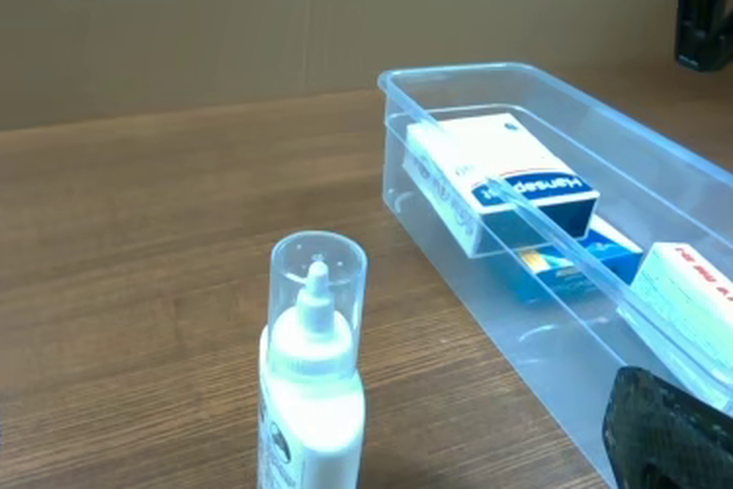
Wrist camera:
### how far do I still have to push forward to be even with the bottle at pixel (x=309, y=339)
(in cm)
7

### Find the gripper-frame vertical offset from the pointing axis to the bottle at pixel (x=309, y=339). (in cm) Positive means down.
5

